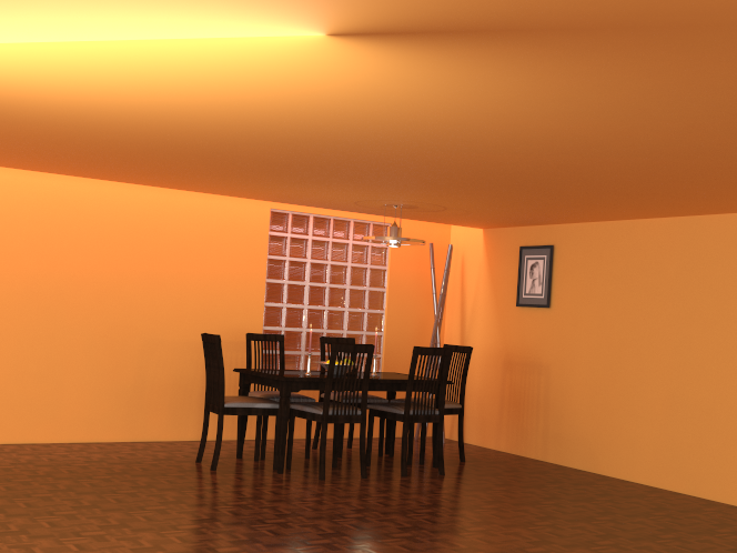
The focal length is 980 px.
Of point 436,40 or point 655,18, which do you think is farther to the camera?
point 436,40

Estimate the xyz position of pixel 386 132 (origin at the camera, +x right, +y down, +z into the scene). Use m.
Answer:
(0.07, -0.58, 4.00)

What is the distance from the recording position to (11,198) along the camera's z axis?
20.8 ft

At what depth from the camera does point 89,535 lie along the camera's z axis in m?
4.01

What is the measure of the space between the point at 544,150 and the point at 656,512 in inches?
90.2

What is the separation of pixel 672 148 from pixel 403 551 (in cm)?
197

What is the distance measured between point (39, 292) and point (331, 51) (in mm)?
4218

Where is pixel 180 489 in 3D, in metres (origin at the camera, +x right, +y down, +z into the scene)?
(-0.99, 1.12, 5.14)

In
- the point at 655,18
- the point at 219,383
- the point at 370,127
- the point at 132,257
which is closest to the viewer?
the point at 655,18

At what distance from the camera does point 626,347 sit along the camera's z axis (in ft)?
21.2

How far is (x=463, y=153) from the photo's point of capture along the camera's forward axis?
14.4 feet

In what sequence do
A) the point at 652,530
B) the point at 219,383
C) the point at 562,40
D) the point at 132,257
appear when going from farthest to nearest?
the point at 132,257
the point at 219,383
the point at 652,530
the point at 562,40

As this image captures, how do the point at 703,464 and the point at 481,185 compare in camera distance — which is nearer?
the point at 481,185

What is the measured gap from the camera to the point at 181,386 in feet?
22.8

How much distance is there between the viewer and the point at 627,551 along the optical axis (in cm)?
431

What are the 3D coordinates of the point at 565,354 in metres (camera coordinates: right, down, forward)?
(1.40, 0.56, 6.94)

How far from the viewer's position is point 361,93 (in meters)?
3.33

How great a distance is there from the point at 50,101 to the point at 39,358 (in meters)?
3.02

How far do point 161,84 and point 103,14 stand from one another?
2.59 ft

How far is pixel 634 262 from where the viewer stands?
21.2 ft

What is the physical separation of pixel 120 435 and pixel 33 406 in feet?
2.03

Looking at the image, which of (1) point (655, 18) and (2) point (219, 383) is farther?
(2) point (219, 383)

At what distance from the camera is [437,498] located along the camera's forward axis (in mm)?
5331
